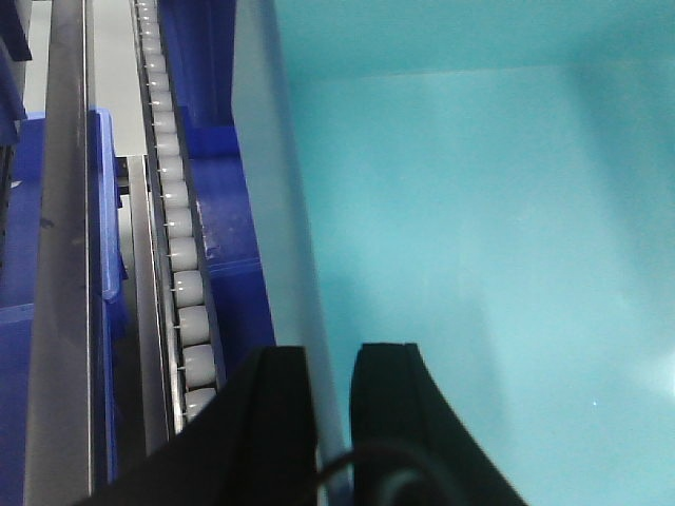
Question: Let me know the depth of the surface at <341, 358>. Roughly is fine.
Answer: 23cm

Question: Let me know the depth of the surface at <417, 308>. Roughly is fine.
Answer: 23cm

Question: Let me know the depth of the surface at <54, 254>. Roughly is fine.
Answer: 40cm

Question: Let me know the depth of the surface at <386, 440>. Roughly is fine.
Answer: 8cm

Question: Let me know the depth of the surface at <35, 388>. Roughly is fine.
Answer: 34cm

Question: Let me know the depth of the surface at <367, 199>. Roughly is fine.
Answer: 23cm

